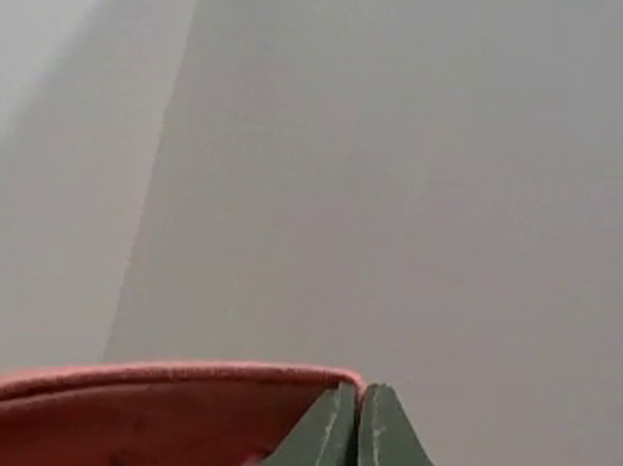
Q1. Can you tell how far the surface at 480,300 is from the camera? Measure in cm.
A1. ~90.4 centimetres.

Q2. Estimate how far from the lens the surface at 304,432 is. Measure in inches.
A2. ~4.7 inches.

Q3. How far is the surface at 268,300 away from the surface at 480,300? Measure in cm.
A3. ~29.4 centimetres.

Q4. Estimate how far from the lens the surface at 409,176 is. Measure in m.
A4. ~0.959 metres.

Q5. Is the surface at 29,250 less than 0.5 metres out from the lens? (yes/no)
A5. No.

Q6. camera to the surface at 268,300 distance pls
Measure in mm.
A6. ~1079 millimetres.

